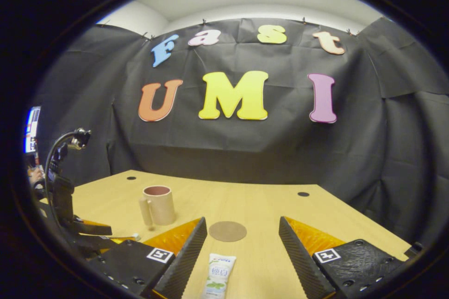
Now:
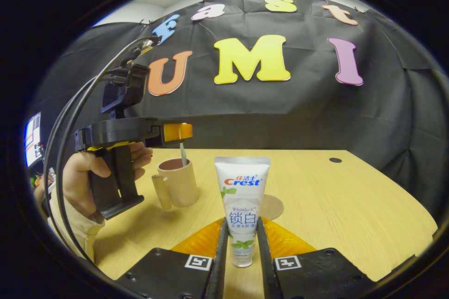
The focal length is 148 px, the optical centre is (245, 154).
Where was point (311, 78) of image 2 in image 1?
[286, 118]
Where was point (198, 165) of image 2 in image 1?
[177, 193]
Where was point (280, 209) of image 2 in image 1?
[243, 233]
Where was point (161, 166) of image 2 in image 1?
[145, 191]
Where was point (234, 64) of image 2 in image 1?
[218, 100]
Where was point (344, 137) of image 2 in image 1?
[315, 172]
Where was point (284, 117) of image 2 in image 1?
[258, 154]
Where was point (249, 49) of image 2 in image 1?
[233, 85]
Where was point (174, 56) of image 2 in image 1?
[166, 83]
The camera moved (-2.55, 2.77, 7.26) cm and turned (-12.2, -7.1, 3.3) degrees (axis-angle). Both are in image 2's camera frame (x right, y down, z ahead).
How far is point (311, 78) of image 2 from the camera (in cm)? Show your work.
Same point in image 1: (286, 118)
Lens distortion: too large to triangulate
Estimated depth ≈ 53.6 cm
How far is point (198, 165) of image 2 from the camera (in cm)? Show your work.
Same point in image 1: (177, 193)
Lens distortion: too large to triangulate
Estimated depth ≈ 53.8 cm
